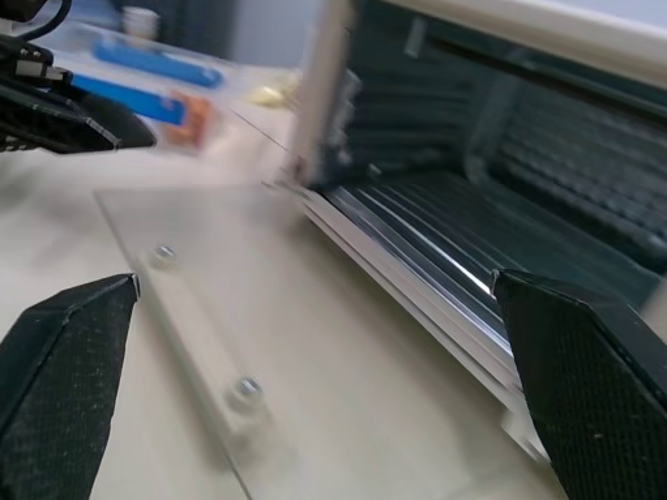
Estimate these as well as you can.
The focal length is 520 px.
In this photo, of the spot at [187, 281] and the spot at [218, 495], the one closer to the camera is the spot at [218, 495].
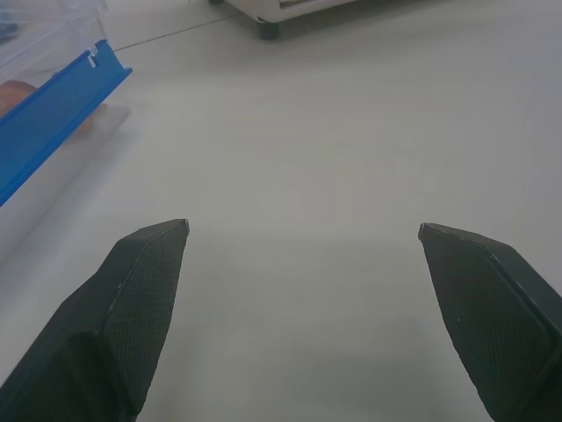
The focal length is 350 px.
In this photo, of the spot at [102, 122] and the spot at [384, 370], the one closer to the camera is the spot at [384, 370].
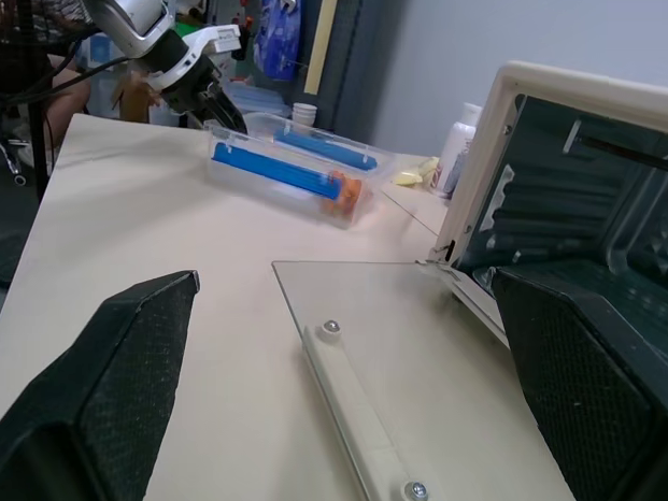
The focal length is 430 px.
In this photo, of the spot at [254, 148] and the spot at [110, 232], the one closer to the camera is the spot at [110, 232].
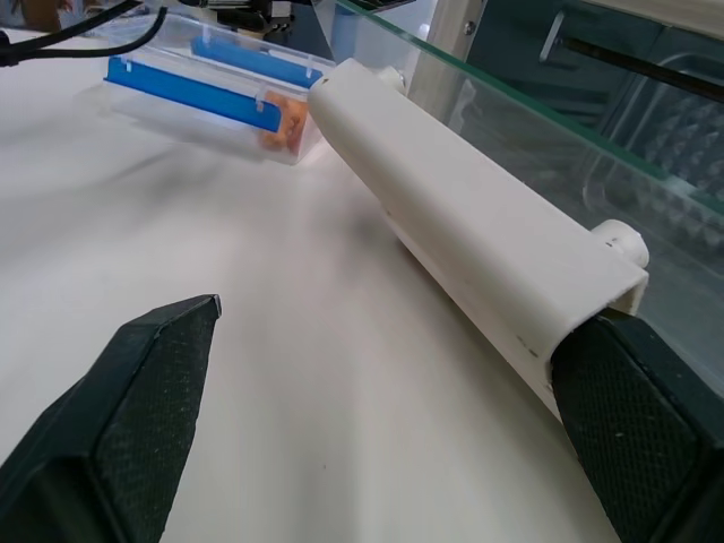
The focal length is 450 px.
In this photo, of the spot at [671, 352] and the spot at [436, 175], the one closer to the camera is the spot at [671, 352].
